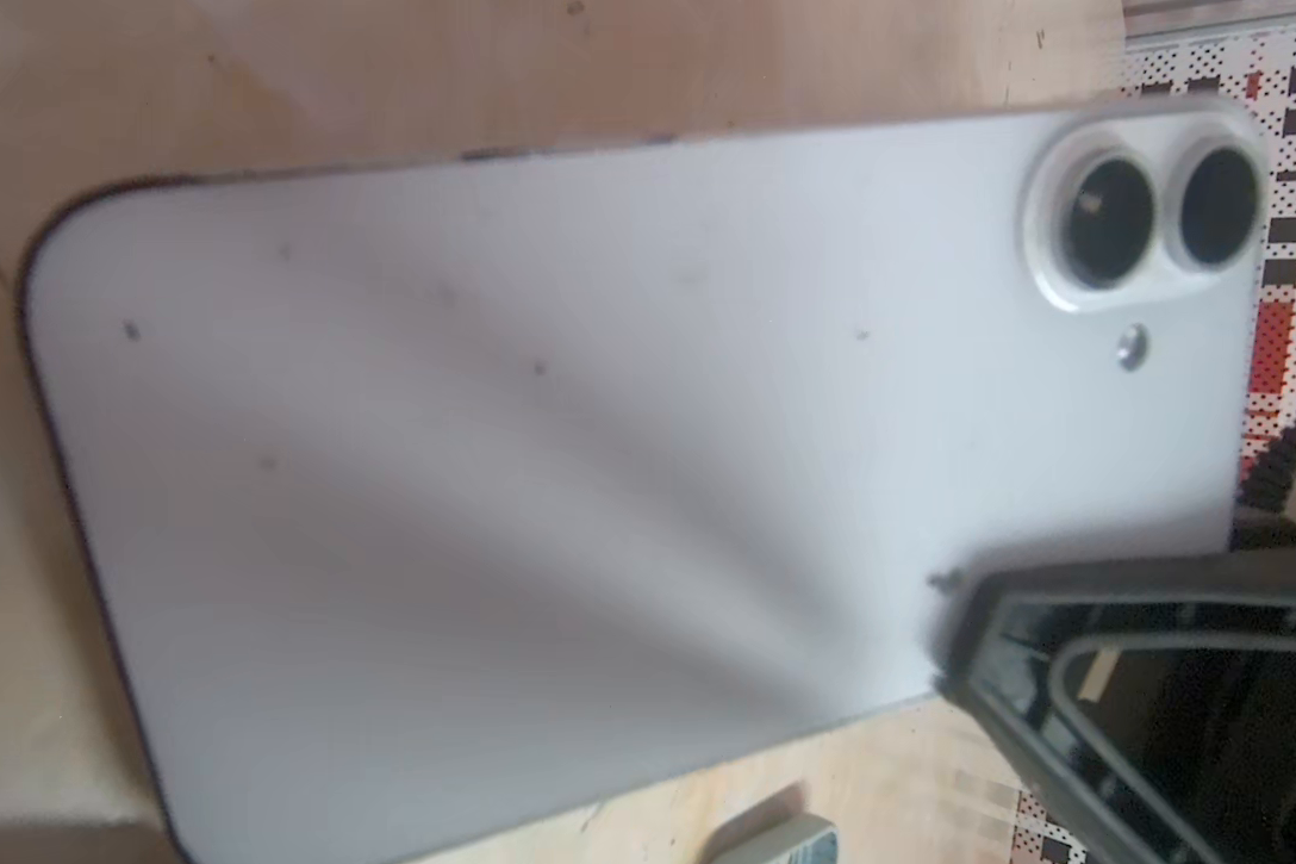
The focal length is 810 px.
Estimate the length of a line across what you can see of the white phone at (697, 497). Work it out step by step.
True size ≈ 14.2 cm
Edge pixels: (85, 550), (1238, 451)
Apparent size = √((1238 − 85)² + (550 − 451)²) = 1157 px
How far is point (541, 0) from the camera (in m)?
0.121
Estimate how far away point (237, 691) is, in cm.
7.7
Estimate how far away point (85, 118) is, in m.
0.076
